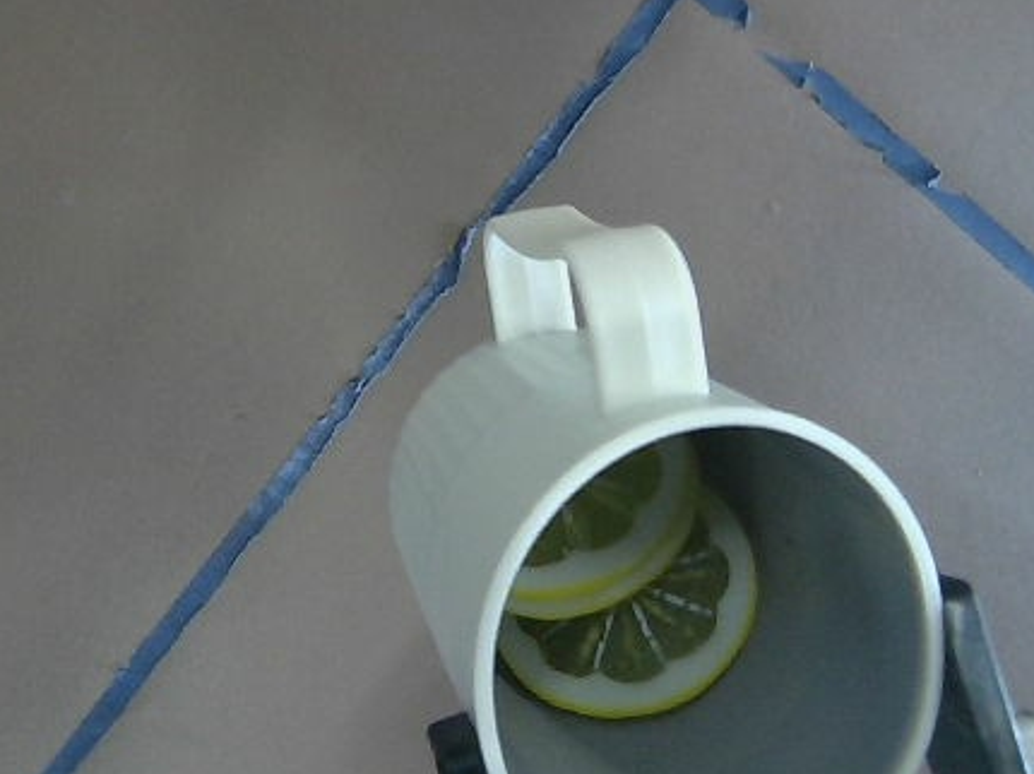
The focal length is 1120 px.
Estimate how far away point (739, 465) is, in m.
0.231
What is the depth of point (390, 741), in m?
0.440
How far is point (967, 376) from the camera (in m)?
0.431
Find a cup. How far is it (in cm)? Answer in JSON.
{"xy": [527, 426], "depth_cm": 19.8}
